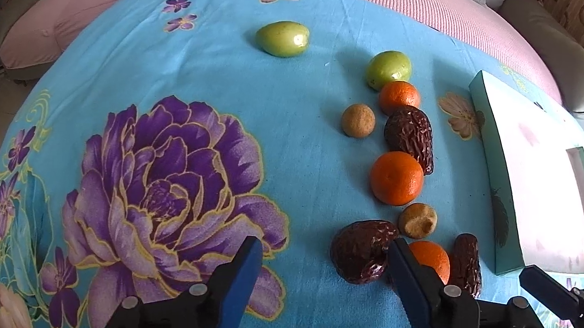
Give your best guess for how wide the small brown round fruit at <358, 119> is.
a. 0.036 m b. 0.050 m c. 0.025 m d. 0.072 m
c.
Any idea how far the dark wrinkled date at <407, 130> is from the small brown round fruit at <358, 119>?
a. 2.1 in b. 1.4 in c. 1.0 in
b.
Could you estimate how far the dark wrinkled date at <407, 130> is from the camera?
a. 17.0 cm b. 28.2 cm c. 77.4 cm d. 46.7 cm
a.
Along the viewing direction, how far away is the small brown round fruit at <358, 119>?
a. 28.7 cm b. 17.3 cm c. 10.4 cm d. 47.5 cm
b.
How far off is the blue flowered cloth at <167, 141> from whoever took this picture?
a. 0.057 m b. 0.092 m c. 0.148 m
c.
